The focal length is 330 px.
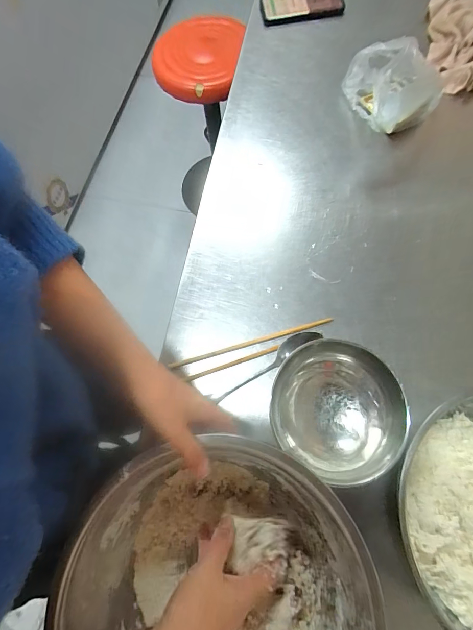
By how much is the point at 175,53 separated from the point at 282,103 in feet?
2.097

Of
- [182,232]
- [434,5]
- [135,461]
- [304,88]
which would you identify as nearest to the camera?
[135,461]

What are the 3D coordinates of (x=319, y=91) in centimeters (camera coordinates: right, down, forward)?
(15.4, -41.6, 61.6)

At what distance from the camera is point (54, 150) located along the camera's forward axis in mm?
1896

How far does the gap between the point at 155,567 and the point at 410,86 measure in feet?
2.348

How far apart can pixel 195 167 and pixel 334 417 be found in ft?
4.408

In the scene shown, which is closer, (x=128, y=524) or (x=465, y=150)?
(x=128, y=524)

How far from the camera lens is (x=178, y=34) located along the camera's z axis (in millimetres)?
997

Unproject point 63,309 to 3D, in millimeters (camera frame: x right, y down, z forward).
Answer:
(-146, -5, 280)

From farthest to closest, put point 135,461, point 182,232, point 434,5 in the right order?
1. point 182,232
2. point 434,5
3. point 135,461

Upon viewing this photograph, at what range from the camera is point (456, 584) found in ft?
1.068

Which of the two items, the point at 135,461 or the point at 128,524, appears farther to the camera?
the point at 128,524

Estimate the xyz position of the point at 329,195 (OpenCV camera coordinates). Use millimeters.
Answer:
(149, -191, 532)

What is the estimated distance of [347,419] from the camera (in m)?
0.410

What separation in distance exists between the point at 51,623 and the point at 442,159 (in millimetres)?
776

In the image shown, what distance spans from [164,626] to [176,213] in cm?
141.5

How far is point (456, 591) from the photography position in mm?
325

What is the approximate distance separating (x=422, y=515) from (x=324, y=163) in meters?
0.511

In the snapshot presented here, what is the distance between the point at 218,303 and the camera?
0.483 m

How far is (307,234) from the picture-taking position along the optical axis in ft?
1.681

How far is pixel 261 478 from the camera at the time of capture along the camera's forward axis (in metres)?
0.386

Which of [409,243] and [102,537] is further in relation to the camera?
[409,243]

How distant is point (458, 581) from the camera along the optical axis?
32.7 cm
